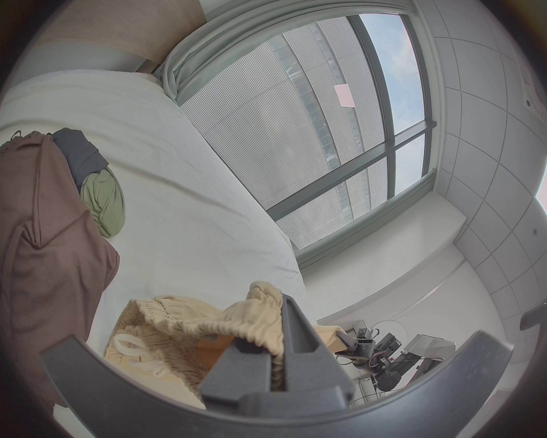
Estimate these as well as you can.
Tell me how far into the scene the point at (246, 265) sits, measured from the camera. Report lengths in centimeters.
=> 60.1cm.
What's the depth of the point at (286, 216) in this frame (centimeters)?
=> 158.0cm.
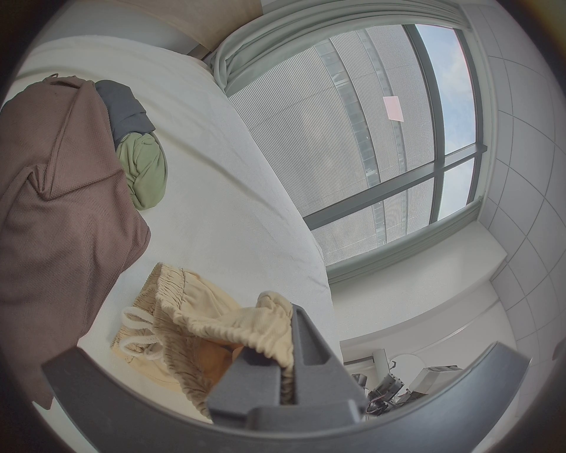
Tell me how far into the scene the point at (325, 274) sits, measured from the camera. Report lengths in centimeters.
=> 136.1cm.
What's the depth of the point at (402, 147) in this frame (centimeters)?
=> 108.3cm.
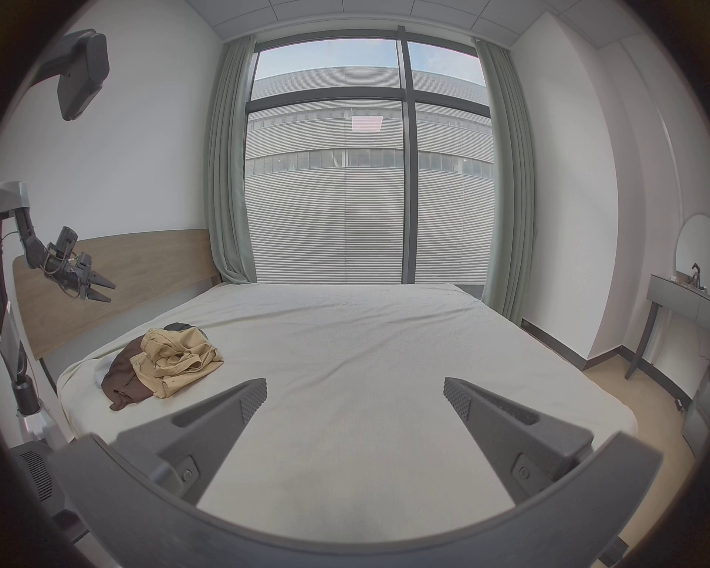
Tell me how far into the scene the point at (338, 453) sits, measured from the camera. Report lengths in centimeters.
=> 28.9cm.
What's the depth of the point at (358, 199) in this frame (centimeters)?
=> 145.9cm.
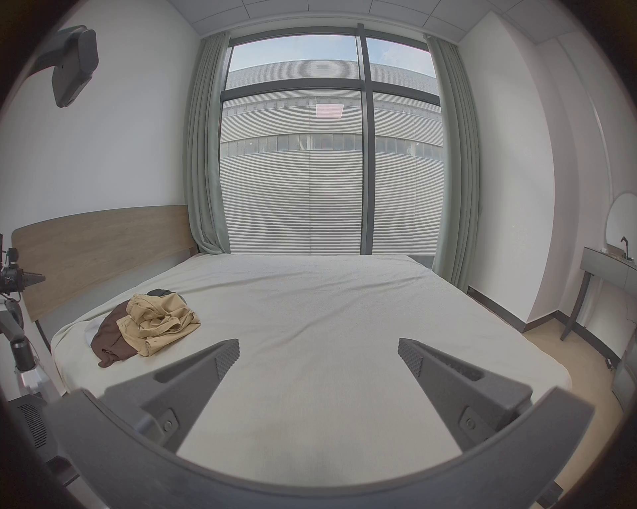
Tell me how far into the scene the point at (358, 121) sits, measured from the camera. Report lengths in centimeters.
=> 131.8cm.
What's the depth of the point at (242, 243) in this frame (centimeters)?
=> 158.6cm.
